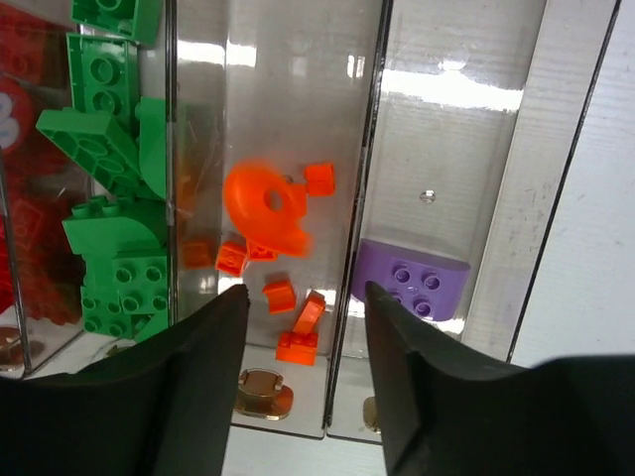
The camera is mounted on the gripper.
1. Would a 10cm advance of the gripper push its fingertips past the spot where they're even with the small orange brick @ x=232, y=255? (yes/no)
yes
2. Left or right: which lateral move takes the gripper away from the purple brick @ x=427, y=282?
left
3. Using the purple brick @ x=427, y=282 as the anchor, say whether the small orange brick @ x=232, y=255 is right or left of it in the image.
left
